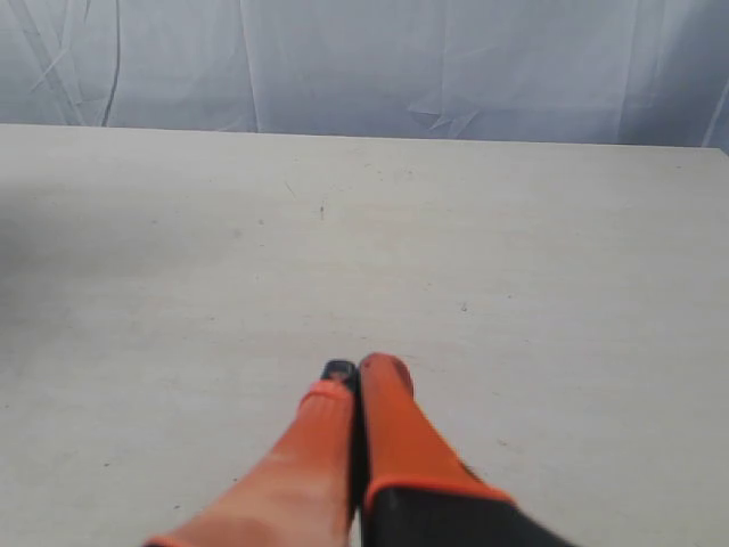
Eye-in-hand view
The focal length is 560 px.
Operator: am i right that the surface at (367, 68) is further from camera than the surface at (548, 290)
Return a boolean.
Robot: True
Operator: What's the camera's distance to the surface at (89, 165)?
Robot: 0.608 m.
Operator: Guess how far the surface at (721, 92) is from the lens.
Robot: 0.686 m.
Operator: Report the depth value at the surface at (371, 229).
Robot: 0.504 m.
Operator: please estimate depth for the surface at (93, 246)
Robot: 0.480 m.
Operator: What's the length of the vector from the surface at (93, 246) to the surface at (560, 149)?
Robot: 0.496 m.
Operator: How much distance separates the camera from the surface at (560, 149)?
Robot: 0.645 m.
